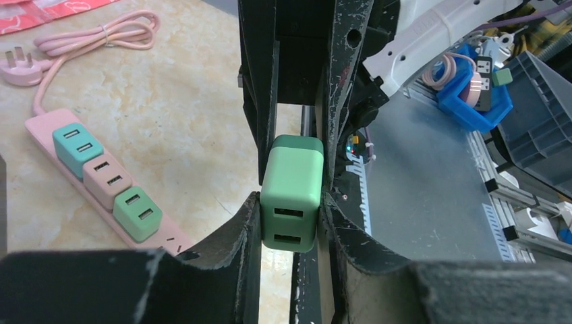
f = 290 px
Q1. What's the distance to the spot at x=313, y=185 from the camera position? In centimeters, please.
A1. Approximately 12.5 centimeters

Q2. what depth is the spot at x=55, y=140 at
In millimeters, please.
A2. Approximately 263 millimeters

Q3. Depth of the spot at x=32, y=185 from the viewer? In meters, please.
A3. Approximately 0.296 meters

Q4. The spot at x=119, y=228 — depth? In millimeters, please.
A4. Approximately 288 millimeters

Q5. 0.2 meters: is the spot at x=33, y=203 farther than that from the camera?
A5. Yes

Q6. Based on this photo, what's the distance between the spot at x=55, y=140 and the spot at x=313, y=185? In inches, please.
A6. Approximately 10.4 inches

